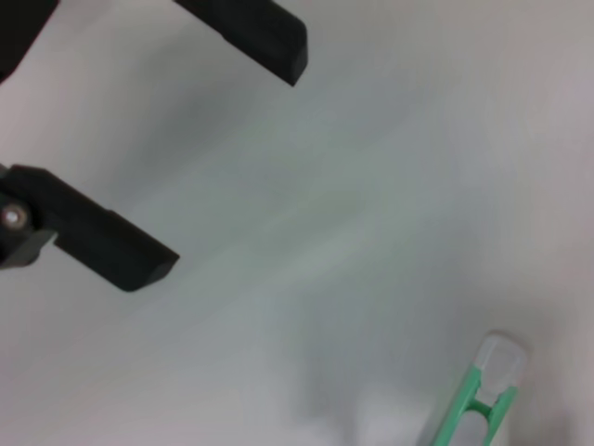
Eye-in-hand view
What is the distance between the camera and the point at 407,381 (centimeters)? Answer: Approximately 19.6 centimeters
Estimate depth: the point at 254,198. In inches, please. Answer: Approximately 8.4 inches
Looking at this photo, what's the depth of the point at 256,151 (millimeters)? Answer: Approximately 214 millimeters
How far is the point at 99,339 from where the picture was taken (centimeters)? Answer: Approximately 22.4 centimeters
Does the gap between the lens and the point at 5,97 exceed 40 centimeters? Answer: Nope
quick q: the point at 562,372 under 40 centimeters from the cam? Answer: Yep
